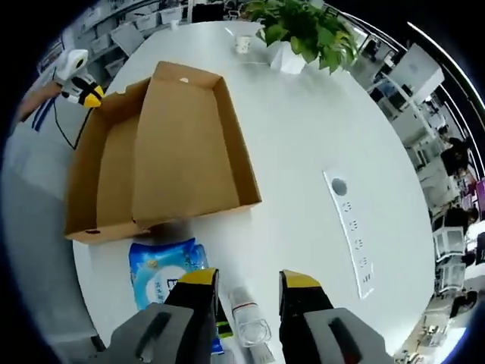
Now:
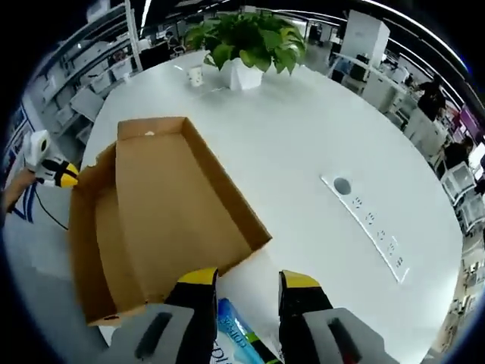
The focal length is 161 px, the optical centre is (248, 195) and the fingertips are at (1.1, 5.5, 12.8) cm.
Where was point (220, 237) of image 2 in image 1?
[216, 187]
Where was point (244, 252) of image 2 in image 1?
[233, 204]
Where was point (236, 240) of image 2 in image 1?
[229, 192]
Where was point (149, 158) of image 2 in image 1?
[177, 101]
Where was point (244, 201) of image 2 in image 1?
[249, 163]
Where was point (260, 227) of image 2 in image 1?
[254, 188]
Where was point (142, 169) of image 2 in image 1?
[169, 107]
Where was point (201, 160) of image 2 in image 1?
[224, 118]
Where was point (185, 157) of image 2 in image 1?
[209, 111]
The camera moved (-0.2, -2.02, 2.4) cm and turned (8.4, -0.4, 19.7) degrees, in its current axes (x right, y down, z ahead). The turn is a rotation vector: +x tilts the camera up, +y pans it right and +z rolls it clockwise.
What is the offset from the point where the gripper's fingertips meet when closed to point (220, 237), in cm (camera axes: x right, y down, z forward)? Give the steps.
Same point in image 1: (216, 187)
Lens distortion: too large to triangulate
Estimated depth ≈ 20.6 cm
Right of the camera ≈ -3.8 cm
Down from the camera ≈ 5.6 cm
From the fingertips = (right, down, depth) − fingertips = (-3.8, 5.6, 20.6) − (1.1, 5.5, 12.8) = (-4.9, 0.1, 7.8) cm
Between the fingers? no
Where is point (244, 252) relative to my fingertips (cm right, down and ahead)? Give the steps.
Same point in image 1: (233, 204)
Lens distortion: too large to triangulate
Estimated depth ≈ 20.5 cm
Right of the camera ≈ -0.5 cm
Down from the camera ≈ 7.6 cm
From the fingertips = (right, down, depth) − fingertips = (-0.5, 7.6, 20.5) − (1.1, 5.5, 12.8) = (-1.6, 2.1, 7.7) cm
Between the fingers? no
